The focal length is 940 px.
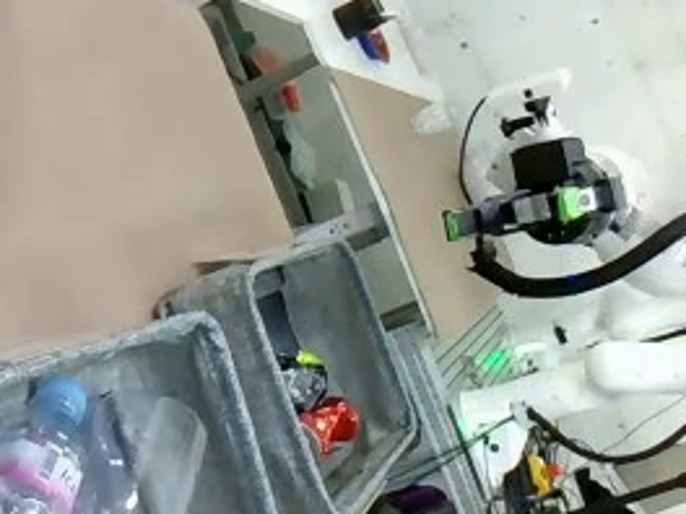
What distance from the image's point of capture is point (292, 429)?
2.357 ft

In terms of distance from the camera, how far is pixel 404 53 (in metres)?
2.427

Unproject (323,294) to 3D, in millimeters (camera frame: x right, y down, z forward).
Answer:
(-20, 39, 988)

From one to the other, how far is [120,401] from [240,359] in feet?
0.404

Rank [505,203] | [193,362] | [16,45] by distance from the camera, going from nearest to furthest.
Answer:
[193,362] < [16,45] < [505,203]

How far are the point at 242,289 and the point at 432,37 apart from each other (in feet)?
9.528

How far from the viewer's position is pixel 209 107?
1.012m

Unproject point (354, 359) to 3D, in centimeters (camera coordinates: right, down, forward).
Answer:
(1.3, 10.7, 99.0)

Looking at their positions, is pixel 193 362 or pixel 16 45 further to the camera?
pixel 16 45

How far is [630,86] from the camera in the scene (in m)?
3.262

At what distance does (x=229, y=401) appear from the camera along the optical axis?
639mm

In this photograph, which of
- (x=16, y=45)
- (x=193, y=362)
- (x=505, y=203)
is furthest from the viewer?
(x=505, y=203)

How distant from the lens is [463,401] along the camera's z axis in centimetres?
196.9

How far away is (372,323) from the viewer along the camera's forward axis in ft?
3.245

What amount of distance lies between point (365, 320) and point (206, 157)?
0.775 feet

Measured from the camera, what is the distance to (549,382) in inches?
78.11

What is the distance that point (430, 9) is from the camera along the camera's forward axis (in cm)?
345.2

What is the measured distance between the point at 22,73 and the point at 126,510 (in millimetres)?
352

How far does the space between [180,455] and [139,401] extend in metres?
0.050

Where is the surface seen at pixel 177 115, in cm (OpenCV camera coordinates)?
(-16.3, -14.4, 93.4)

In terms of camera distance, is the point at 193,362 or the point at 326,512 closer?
the point at 193,362

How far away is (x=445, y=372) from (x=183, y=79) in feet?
3.961

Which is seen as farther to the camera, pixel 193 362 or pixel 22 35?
pixel 22 35
